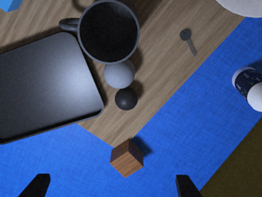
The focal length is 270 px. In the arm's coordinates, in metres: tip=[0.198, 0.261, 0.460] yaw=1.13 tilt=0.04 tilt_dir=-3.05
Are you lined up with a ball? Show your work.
Ball: pixel (119, 74)
Where the gripper would land: (129, 37)
Offset right in the picture: about -0.015 m
Offset up in the picture: about -0.052 m
Picture right, in the arm's axes = (cos(yaw), sin(yaw)) = (cos(1.13), sin(1.13)) = (0.427, 0.904)
Picture up, in the arm's axes = (-sin(yaw), cos(yaw)) = (-0.904, 0.427)
Move = offset right * picture right + offset up * picture up = -0.015 * (0.427, 0.904) + (-0.052) * (-0.904, 0.427) = (0.041, -0.036) m
Target = tip + move = (0.198, 0.261) + (0.041, -0.036) = (0.239, 0.225) m
Length of the move = sqrt(0.041^2 + (-0.036)^2) = 0.055 m
Lined up (within 0.02 m)? 0.055 >= 0.02, so no
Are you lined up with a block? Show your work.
Block: pixel (127, 158)
Where the gripper would land: (129, 37)
Offset right in the picture: about -0.003 m
Offset up in the picture: about -0.229 m
Picture right, in the arm's axes = (cos(yaw), sin(yaw)) = (cos(1.13), sin(1.13)) = (0.427, 0.904)
Picture up, in the arm's axes = (-sin(yaw), cos(yaw)) = (-0.904, 0.427)
Move = offset right * picture right + offset up * picture up = -0.003 * (0.427, 0.904) + (-0.229) * (-0.904, 0.427) = (0.206, -0.100) m
Target = tip + move = (0.198, 0.261) + (0.206, -0.100) = (0.404, 0.161) m
Length of the move = sqrt(0.206^2 + (-0.100)^2) = 0.229 m
Lined up (within 0.02 m)? 0.229 >= 0.02, so no
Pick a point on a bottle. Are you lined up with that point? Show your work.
Bottle: pixel (259, 92)
Where the gripper would land: (129, 37)
Offset right in the picture: about 0.203 m
Offset up in the picture: about -0.064 m
Picture right, in the arm's axes = (cos(yaw), sin(yaw)) = (cos(1.13), sin(1.13)) = (0.427, 0.904)
Picture up, in the arm's axes = (-sin(yaw), cos(yaw)) = (-0.904, 0.427)
Move = offset right * picture right + offset up * picture up = 0.203 * (0.427, 0.904) + (-0.064) * (-0.904, 0.427) = (0.145, 0.156) m
Target = tip + move = (0.198, 0.261) + (0.145, 0.156) = (0.343, 0.417) m
Length of the move = sqrt(0.145^2 + 0.156^2) = 0.213 m
Lined up (within 0.02 m)? 0.213 >= 0.02, so no
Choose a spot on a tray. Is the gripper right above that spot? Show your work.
Tray: pixel (34, 89)
Where the gripper would land: (129, 37)
Offset right in the picture: about -0.187 m
Offset up in the picture: about -0.100 m
Picture right, in the arm's axes = (cos(yaw), sin(yaw)) = (cos(1.13), sin(1.13)) = (0.427, 0.904)
Picture up, in the arm's axes = (-sin(yaw), cos(yaw)) = (-0.904, 0.427)
Move = offset right * picture right + offset up * picture up = -0.187 * (0.427, 0.904) + (-0.100) * (-0.904, 0.427) = (0.011, -0.212) m
Target = tip + move = (0.198, 0.261) + (0.011, -0.212) = (0.209, 0.049) m
Length of the move = sqrt(0.011^2 + (-0.212)^2) = 0.212 m
Lined up (within 0.02 m)? 0.212 >= 0.02, so no
